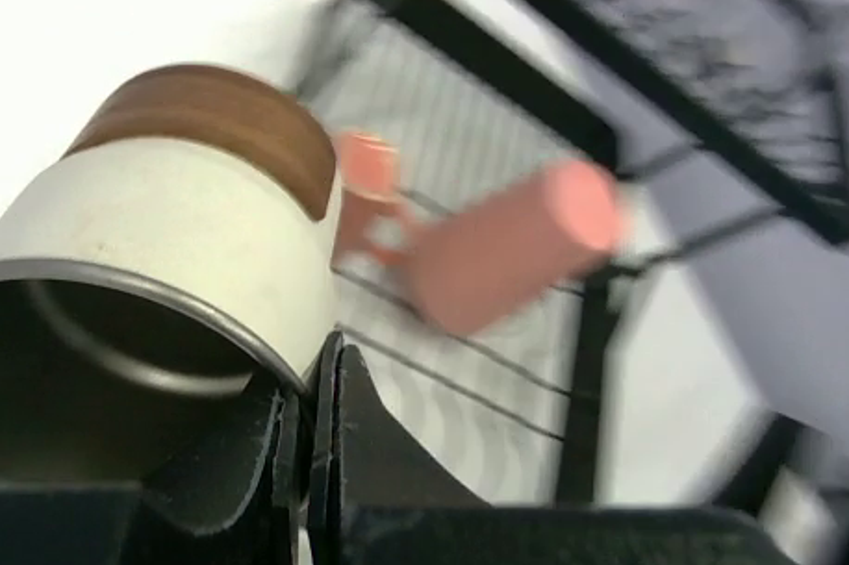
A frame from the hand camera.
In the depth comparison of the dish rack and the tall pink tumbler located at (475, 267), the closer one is the tall pink tumbler.
